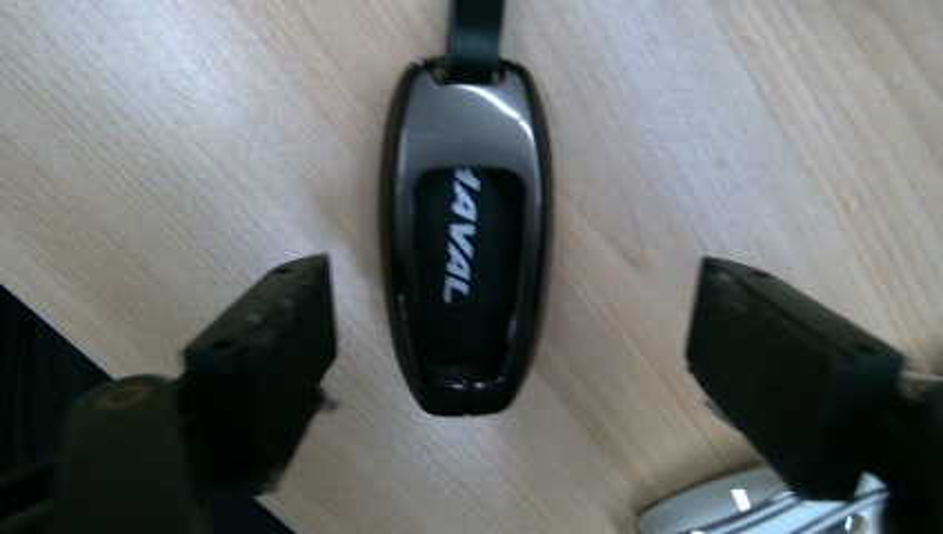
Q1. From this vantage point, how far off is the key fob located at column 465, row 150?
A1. roughly 108 millimeters

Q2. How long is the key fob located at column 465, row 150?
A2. roughly 79 millimeters

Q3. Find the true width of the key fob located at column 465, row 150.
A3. roughly 38 millimeters

